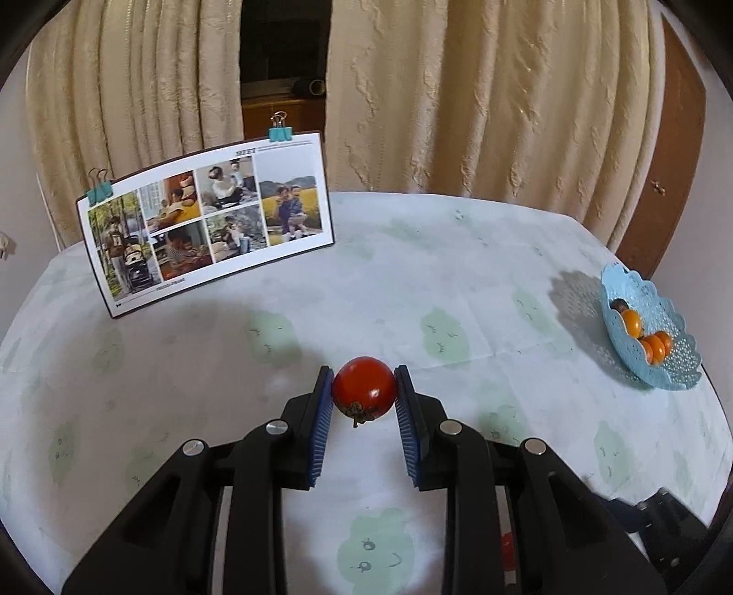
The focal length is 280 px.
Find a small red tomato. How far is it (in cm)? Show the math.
Location: (365, 387)
Edges: (340, 410), (389, 368)
Apparent size = sqrt((389 - 340)^2 + (410 - 368)^2) = 65 px
True size ≈ 2.8 cm
Depth = focal length * true size / apparent size = 280 * 2.8 / 65 = 12.1 cm
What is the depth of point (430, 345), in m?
0.242
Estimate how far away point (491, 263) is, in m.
0.345
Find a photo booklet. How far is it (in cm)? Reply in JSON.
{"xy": [187, 222], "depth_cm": 24.8}
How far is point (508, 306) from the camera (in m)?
0.286
